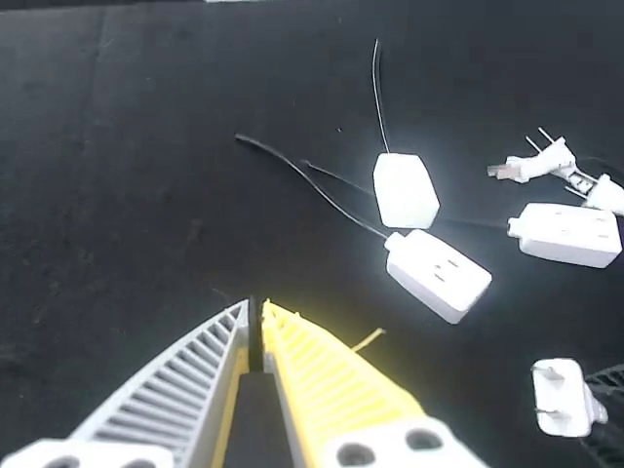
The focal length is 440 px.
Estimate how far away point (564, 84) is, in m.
0.347
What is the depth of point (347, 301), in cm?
23.9
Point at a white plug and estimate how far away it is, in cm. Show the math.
Pixel: (560, 233)
Endpoints: (561, 261), (569, 206)
Apparent size = sqrt((569 - 561)**2 + (261 - 206)**2) = 56 px
Physical size ~ 3.2 cm
Depth = focal length * physical size / apparent size = 440 * 3.2 / 56 = 25.1 cm
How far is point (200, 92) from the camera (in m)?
0.325
